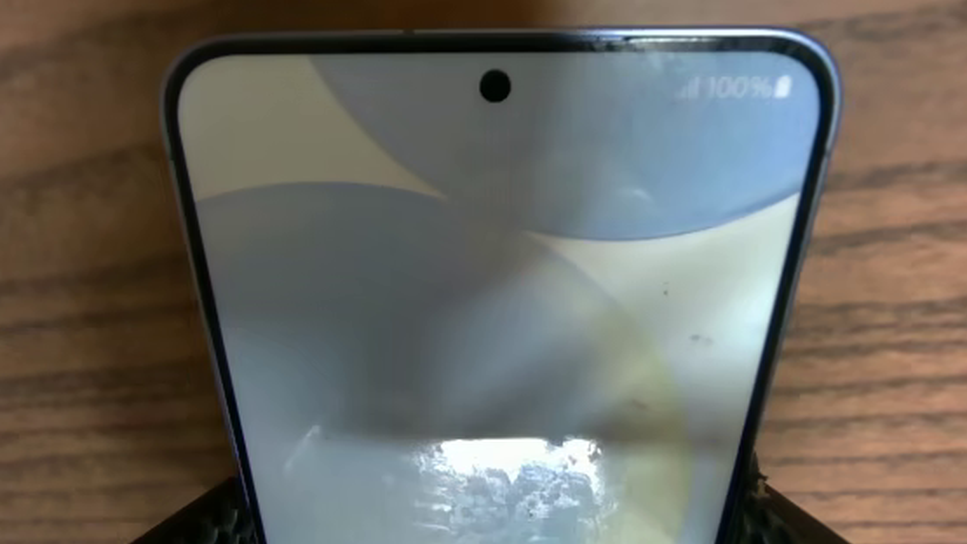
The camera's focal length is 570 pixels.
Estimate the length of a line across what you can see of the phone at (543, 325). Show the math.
Physical size: about 7.2 cm
Edge pixels: (208, 325), (783, 325)
Apparent size = 783 - 208 = 575 px
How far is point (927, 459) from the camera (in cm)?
9.3
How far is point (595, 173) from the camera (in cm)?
6.2
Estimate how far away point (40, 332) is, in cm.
8.4
